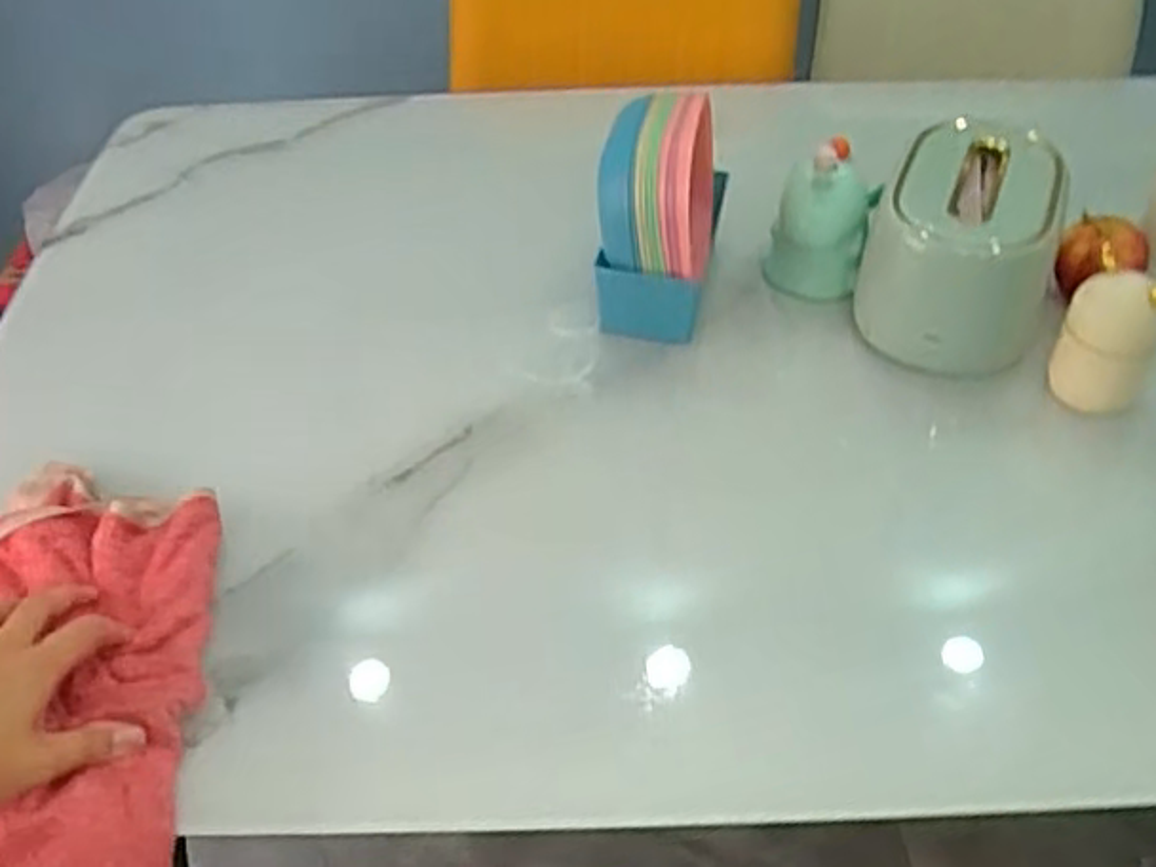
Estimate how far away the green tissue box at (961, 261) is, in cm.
82.9
